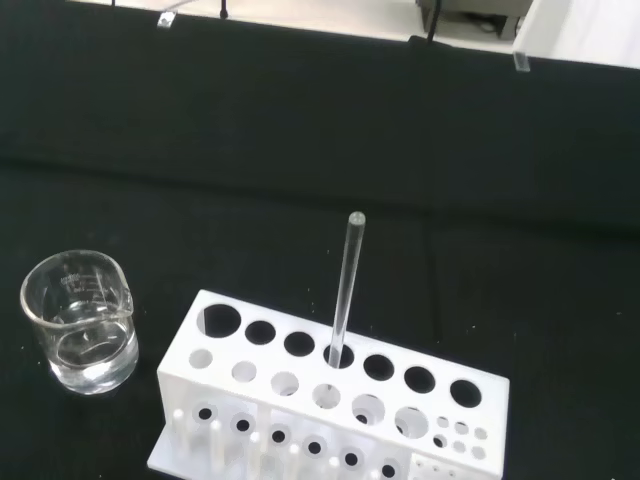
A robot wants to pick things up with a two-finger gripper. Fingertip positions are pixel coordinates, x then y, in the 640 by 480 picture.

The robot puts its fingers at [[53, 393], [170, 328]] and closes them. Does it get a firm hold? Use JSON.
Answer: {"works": false, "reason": "slips"}

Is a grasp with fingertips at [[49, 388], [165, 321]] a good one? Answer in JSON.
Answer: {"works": false, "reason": "slips"}

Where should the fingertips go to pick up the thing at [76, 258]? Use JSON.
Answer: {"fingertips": [[15, 333], [142, 291]]}

